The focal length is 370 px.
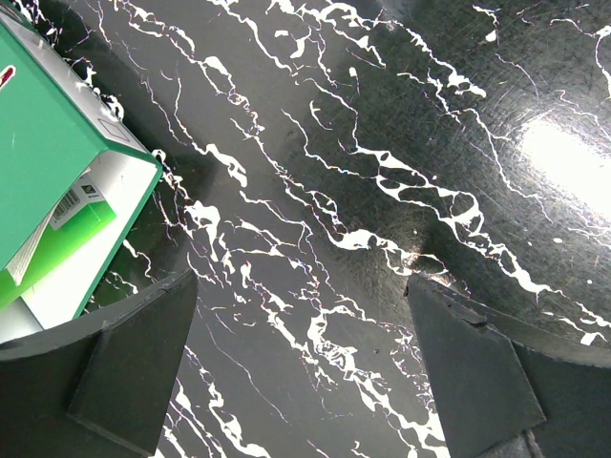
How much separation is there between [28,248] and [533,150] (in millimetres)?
396

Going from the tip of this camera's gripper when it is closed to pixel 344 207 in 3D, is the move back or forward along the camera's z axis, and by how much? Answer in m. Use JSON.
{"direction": "forward", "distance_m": 0.132}

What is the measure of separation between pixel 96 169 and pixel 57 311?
0.602 ft

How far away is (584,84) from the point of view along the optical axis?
21.4 cm

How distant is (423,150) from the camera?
0.254 m

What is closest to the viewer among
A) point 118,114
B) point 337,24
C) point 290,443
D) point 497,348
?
point 497,348

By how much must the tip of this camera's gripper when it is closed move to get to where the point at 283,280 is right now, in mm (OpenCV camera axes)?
(-18, 20, 160)

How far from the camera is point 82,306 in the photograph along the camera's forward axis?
41.3cm

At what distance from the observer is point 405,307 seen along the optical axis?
27.0cm

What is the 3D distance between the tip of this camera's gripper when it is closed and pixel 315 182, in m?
0.151

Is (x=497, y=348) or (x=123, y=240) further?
(x=123, y=240)

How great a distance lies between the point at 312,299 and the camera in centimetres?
30.0

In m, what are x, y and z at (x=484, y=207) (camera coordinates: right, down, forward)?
(0.116, -0.016, 0.242)

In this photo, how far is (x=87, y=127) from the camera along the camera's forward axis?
11.16 inches

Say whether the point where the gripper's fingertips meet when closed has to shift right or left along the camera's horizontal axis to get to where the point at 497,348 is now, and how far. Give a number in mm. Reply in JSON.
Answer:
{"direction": "right", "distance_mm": 45}

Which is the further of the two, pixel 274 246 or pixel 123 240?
pixel 123 240

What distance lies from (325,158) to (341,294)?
0.105 metres

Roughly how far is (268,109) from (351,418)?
25.7 centimetres

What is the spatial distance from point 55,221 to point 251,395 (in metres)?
0.252

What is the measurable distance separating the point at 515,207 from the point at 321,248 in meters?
0.137

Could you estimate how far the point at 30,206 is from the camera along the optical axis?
0.289m

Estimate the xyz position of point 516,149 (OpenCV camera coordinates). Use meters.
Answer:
(0.131, -0.052, 0.231)

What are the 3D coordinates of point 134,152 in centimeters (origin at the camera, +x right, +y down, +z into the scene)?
(-14.5, -6.7, 31.0)

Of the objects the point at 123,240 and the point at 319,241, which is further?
the point at 123,240

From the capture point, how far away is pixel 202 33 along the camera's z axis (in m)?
0.316

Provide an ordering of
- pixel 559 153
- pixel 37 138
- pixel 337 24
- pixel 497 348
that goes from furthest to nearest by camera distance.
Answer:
pixel 37 138
pixel 337 24
pixel 559 153
pixel 497 348

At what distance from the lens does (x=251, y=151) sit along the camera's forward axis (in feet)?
1.012
